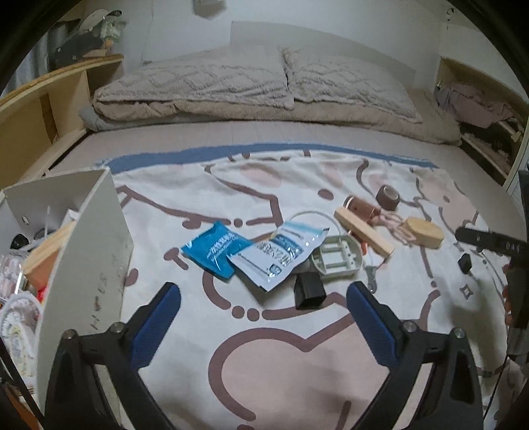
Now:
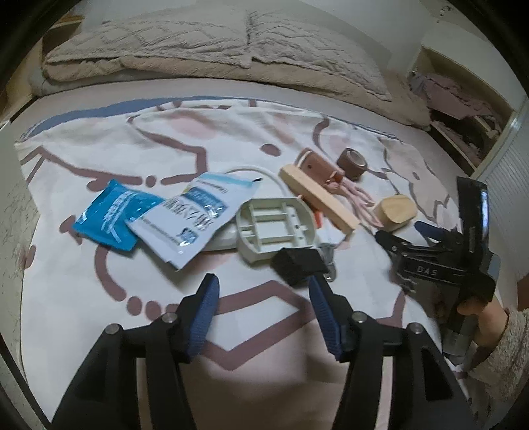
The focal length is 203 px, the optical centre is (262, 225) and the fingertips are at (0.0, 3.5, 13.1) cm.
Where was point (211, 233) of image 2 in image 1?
[291, 268]
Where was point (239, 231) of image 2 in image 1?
[312, 259]
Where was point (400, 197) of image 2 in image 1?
[429, 223]
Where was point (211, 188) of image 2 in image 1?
[292, 235]
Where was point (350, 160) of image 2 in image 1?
[386, 195]
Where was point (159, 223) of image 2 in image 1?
[253, 259]
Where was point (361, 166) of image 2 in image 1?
[395, 199]
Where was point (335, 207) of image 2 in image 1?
[376, 239]
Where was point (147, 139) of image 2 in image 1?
[227, 187]
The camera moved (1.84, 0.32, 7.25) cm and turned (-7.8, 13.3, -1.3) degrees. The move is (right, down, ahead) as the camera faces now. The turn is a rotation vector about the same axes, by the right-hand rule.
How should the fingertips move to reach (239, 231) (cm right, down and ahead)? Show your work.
Match in image 1: (312, 259)
Lens distortion: too large to triangulate
Depth ≈ 14.0 cm
Right of the camera = (x - centre x) * depth / focal length = (239 - 262) * 14.0 / 203 = -1.6 cm
Down from the camera = (y - centre y) * depth / focal length = (231 - 225) * 14.0 / 203 = 0.4 cm
From the fingertips = (right, down, depth) - fingertips = (-1.6, 0.4, 14.0) - (0.0, 3.5, 13.1) = (-1.6, -3.1, 0.9) cm
Would closing now pinch that exact spot? no
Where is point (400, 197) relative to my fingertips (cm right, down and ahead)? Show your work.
Match in image 1: (429, 223)
Lens distortion: too large to triangulate
Depth ≈ 23.2 cm
Right of the camera ≈ 19.2 cm
Down from the camera ≈ -4.0 cm
From the fingertips = (right, down, depth) - fingertips = (19.2, -4.0, 23.2) - (0.0, 3.5, 13.1) = (19.2, -7.5, 10.1) cm
Would closing now pinch that exact spot? no
